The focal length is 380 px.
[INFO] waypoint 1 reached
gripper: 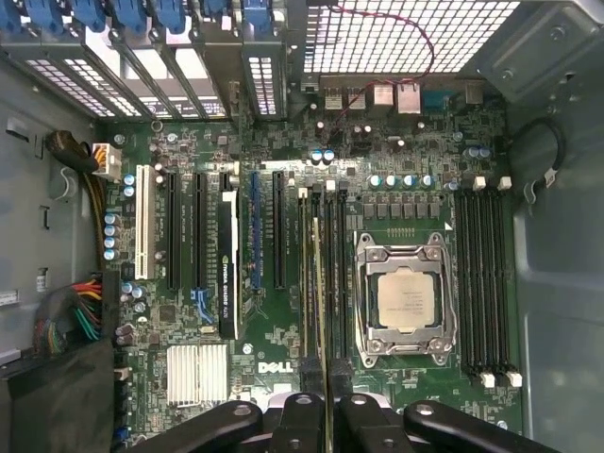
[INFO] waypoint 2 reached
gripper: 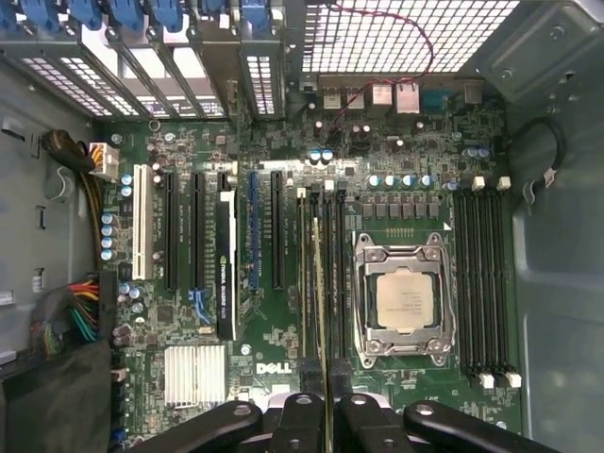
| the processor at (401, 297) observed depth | 283 mm |
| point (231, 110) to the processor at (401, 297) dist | 182 mm |
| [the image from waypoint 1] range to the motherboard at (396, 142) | 295 mm |
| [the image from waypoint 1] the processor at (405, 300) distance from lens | 284 mm |
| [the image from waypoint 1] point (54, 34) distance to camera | 186 mm |
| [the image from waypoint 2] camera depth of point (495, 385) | 274 mm |
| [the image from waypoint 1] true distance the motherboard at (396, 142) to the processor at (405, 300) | 124 mm |
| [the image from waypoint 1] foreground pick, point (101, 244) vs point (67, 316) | point (67, 316) |
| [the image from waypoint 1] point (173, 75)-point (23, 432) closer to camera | point (23, 432) |
